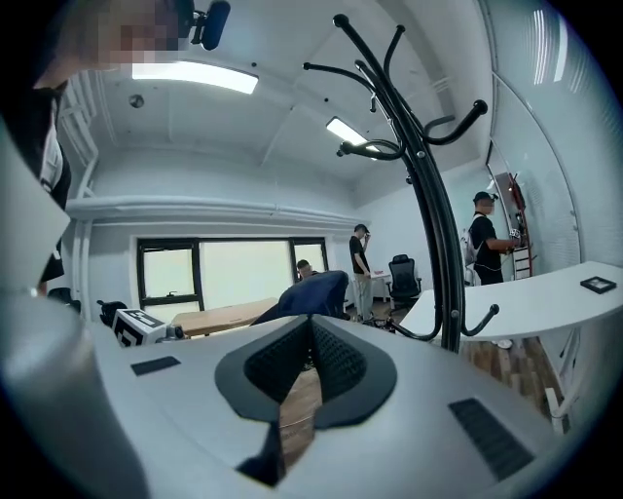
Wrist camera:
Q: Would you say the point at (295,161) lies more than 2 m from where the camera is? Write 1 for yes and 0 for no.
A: 1
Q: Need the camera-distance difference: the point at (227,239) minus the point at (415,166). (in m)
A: 2.14 m
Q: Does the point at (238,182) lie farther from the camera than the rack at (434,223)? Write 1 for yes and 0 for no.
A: 1
